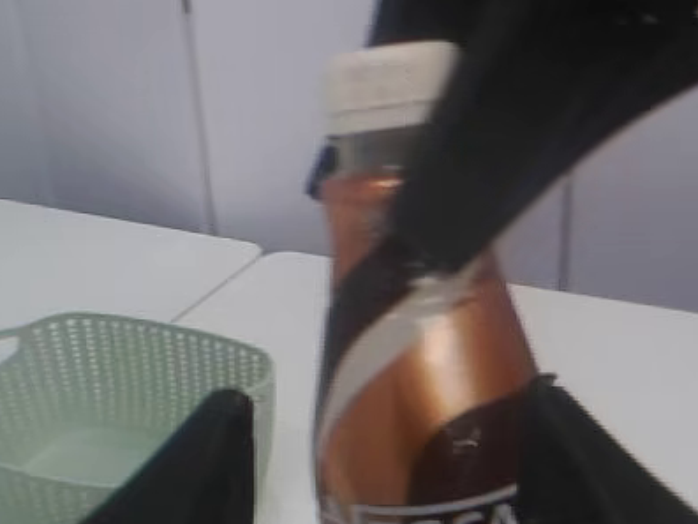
delta depth the spot at pixel (207, 117) vs the spot at pixel (663, 373) in m? Answer in JSON.
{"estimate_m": 0.260}
Estimate how far from the lens the spot at pixel (288, 173) is. Measure in m. Answer in JSON.
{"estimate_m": 0.915}
In terms of distance from the camera, by what margin does the spot at pixel (37, 196) exceed the spot at pixel (688, 154) in m? Answer in JSON.
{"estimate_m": 0.335}
The spot at pixel (282, 329) and the spot at pixel (247, 80): which one is nearer to the camera? Answer in JSON.
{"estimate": "spot at pixel (282, 329)"}
Taking depth into account, what's the distance between the spot at pixel (247, 80) and the spot at pixel (288, 173) in m? Answer in JSON.
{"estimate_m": 0.105}
